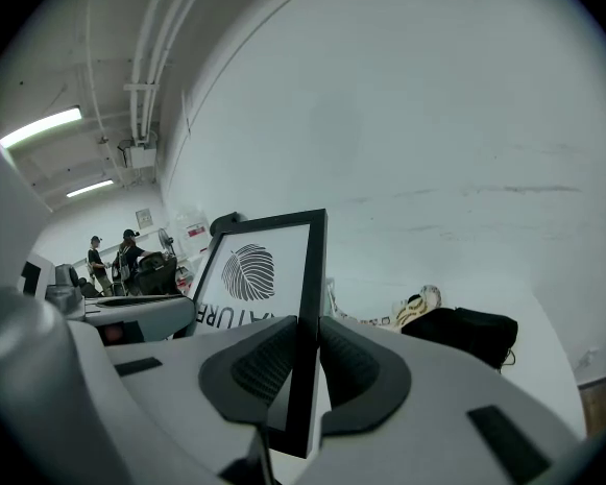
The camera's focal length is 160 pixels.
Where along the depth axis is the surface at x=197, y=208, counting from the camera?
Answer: 157.6 cm.
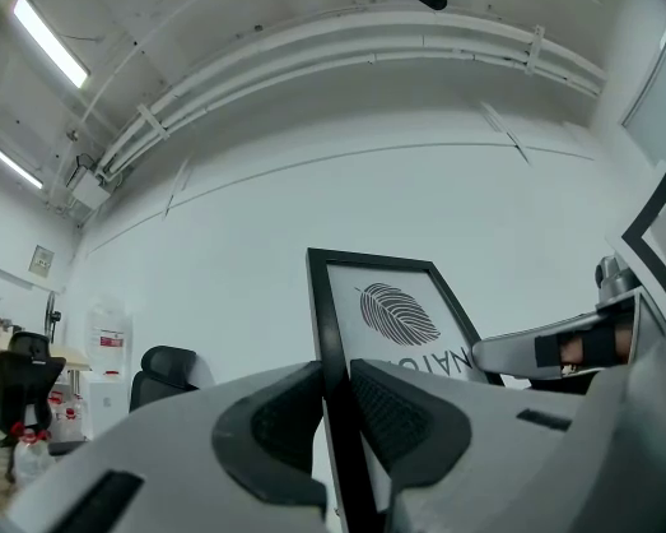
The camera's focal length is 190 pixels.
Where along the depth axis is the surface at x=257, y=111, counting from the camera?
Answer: 154.3 cm.
